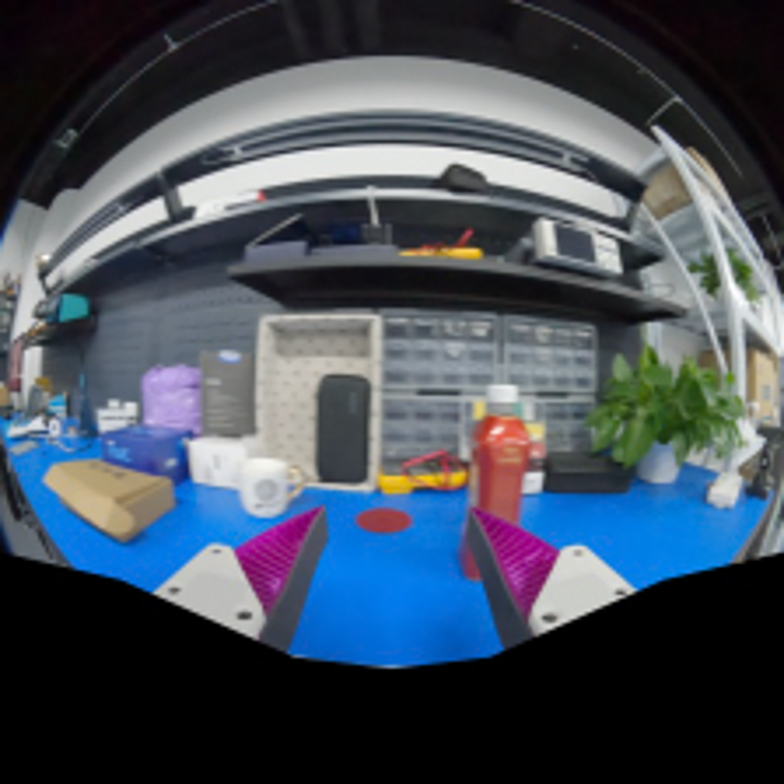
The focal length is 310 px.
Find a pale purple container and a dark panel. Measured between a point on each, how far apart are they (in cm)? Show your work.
Pale purple container: pixel (169, 397), depth ≈ 61.1 cm
Dark panel: pixel (323, 397), depth ≈ 59.8 cm
Gap across the image ≈ 42.0 cm
Depth gap = 61.1 - 59.8 = 1.3 cm
Straight-line distance = sqrt(gap across the image^2 + depth gap^2) = sqrt(42.0^2 + 1.3^2) = 42.0 cm
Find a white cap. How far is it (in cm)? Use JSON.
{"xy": [502, 393], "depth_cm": 29.7}
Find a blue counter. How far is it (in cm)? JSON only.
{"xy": [404, 579], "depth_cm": 30.2}
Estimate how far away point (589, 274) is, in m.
0.546
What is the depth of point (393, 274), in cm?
60.4
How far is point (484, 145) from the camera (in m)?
0.646
